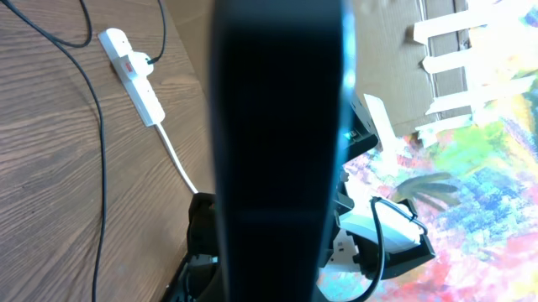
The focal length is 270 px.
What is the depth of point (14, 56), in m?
0.371
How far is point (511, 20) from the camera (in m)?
0.801
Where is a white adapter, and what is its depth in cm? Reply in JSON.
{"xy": [133, 68], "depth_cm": 53.9}
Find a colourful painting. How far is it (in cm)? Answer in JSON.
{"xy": [477, 209], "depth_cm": 107.1}
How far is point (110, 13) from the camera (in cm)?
59.4
